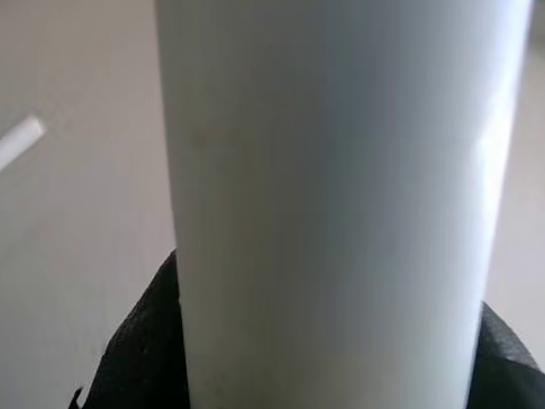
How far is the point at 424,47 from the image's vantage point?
0.049 metres

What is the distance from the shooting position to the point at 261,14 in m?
0.048

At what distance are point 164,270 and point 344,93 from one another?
46 mm

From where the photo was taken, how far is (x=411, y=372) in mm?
56

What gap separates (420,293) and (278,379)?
2.0cm

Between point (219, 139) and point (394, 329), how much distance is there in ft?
0.100

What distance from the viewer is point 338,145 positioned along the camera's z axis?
51 mm

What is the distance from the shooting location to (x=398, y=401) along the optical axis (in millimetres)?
57

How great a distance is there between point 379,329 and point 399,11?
36 mm

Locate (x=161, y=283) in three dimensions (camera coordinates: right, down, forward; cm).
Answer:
(-1.8, 1.3, 7.5)

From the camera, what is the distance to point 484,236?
0.060 meters

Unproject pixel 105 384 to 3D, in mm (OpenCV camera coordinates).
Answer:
(-23, 25, 62)

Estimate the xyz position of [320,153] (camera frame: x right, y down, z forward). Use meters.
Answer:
(0.005, -0.006, 0.051)

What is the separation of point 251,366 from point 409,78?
3.9 centimetres

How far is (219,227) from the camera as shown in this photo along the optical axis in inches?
2.23

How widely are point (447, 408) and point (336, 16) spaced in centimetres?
5.0

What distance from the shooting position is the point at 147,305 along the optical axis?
0.235ft

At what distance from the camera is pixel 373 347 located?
0.180ft
